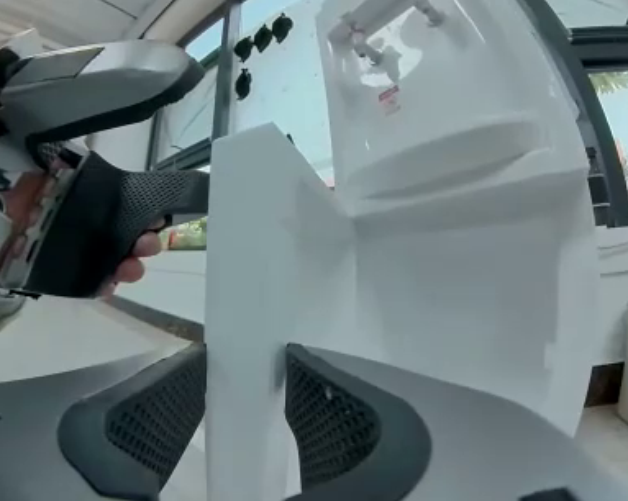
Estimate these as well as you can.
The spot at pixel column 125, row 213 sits 10.9 centimeters from the camera.
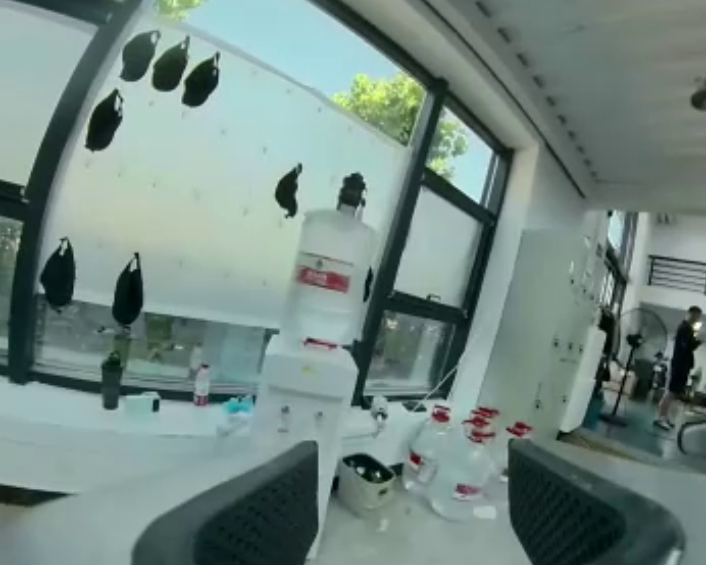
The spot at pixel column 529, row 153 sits 217.6 centimeters from the camera.
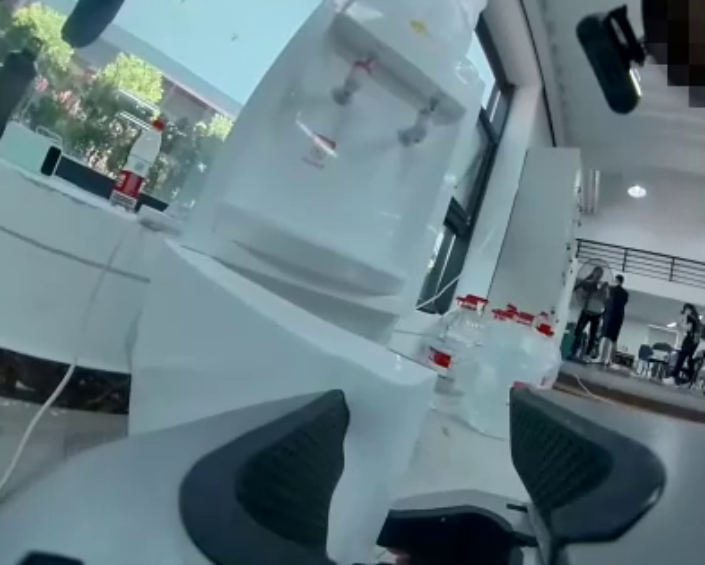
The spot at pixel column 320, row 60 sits 29.7 centimeters from the camera.
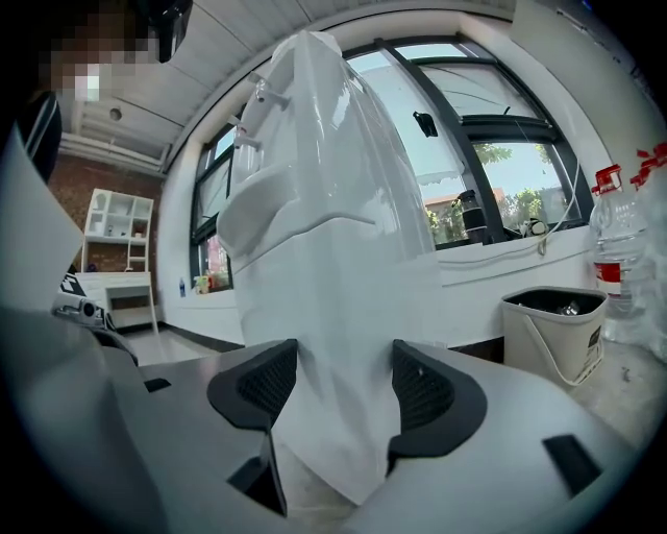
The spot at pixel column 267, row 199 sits 10.8 centimeters from the camera.
